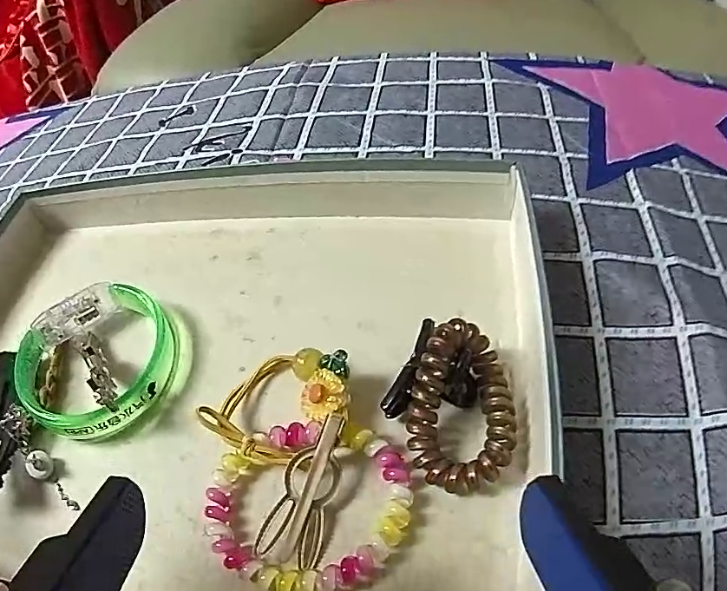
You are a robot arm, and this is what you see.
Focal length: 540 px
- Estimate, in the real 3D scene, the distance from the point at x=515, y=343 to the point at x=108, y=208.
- 9.3 inches
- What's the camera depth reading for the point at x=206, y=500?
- 7.1 inches
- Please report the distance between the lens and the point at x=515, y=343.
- 8.4 inches
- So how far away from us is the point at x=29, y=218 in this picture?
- 11.3 inches
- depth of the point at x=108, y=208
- 11.3 inches
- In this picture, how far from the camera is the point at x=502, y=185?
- 9.6 inches
